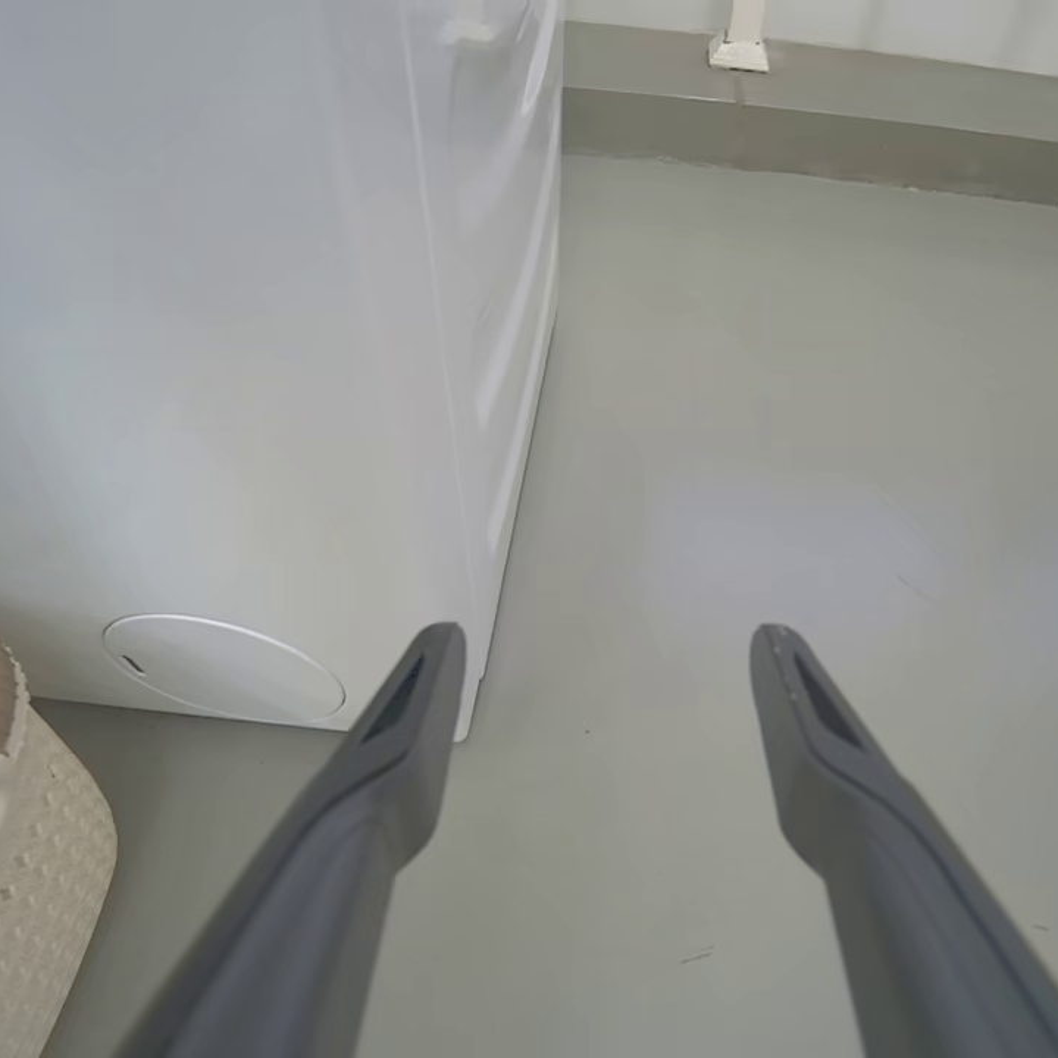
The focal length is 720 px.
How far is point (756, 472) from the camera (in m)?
0.521
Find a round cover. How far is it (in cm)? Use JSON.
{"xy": [224, 669], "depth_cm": 31.2}
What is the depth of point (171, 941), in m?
0.314
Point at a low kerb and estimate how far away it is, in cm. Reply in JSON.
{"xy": [964, 146], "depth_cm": 78.0}
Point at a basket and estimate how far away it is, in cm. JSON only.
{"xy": [41, 839], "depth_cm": 26.4}
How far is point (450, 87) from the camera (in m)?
0.182
